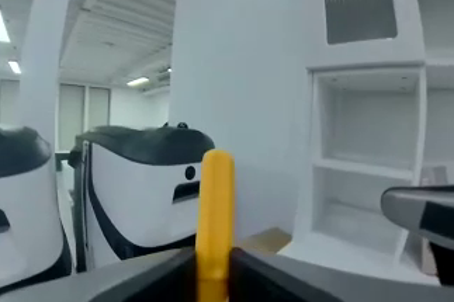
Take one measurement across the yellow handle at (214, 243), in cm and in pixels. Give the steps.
Real size ≈ 1.8 cm
Opposite edges: (196, 242), (231, 244)
Size in pixels = √((231 - 196)² + (244 - 242)²) = 35 px
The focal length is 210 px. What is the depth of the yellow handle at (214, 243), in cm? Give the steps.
Distance = focal length × real size / size in pixels = 210 × 1.8 / 35 = 10.8 cm
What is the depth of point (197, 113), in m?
1.358
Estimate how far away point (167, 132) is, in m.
0.765
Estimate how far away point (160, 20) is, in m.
2.744
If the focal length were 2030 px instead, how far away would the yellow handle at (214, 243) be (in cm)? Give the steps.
Distance = focal length × real size / size in pixels = 2030 × 1.8 / 35 = 104.4 cm
